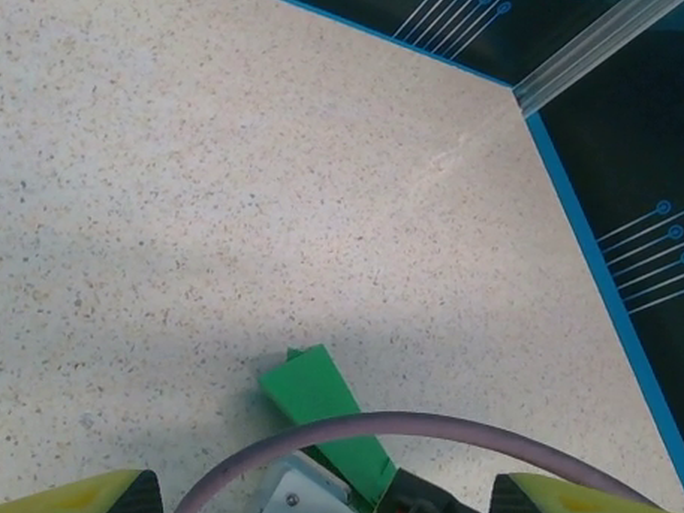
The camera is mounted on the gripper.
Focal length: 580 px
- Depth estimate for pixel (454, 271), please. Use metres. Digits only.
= 0.589
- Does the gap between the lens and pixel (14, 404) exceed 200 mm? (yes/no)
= yes
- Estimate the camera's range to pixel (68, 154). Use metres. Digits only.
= 0.385
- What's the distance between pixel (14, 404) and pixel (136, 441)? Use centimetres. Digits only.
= 6.9
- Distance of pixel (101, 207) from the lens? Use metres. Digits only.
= 0.382
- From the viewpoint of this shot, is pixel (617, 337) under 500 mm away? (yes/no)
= no
